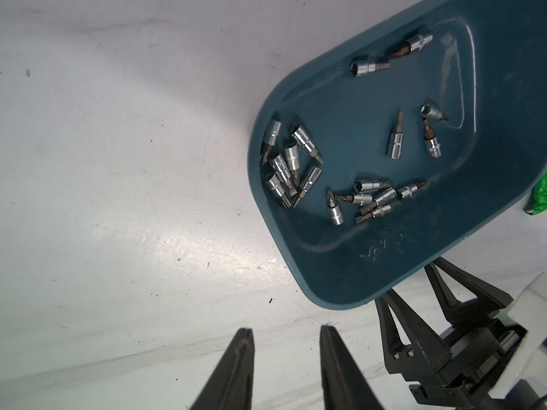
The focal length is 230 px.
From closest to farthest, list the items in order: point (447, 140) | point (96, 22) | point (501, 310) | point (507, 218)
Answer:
point (96, 22) < point (501, 310) < point (447, 140) < point (507, 218)

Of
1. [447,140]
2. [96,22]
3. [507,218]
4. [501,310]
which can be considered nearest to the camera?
[96,22]

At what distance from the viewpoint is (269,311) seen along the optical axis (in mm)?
248

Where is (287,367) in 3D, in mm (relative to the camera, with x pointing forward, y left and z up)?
(292, -18, -193)

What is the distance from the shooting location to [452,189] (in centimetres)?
23.2

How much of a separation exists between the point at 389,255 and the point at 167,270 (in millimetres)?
194

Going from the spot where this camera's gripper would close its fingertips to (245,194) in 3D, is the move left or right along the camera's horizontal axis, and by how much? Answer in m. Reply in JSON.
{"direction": "left", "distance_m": 0.024}

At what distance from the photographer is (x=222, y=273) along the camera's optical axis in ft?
0.70

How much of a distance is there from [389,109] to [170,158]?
0.612 ft

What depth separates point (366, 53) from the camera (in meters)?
0.18

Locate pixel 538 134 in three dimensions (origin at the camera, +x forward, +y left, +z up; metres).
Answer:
(0.200, -0.231, 0.058)

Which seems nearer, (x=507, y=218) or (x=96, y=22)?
(x=96, y=22)

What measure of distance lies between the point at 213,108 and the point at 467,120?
24.9 centimetres

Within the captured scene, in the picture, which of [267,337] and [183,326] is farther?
[267,337]

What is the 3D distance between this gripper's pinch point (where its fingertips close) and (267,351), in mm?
207

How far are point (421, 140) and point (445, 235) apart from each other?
8.7cm

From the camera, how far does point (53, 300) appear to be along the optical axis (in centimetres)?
17.6

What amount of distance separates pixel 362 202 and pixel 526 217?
31.1 cm

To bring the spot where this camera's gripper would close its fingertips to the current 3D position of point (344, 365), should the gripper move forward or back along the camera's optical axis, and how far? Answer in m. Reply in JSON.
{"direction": "back", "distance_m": 0.025}

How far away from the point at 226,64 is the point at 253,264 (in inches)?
6.20

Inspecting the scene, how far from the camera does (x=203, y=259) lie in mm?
202

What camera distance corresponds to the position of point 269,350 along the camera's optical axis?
26.9 cm

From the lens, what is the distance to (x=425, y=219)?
8.62 inches

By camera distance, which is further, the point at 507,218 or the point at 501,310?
the point at 507,218

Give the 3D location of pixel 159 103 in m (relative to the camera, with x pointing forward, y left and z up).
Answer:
(0.152, 0.075, 0.063)

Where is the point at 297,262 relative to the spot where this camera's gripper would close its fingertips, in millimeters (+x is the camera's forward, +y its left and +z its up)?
(59, -16, 14)

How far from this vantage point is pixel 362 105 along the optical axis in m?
0.19
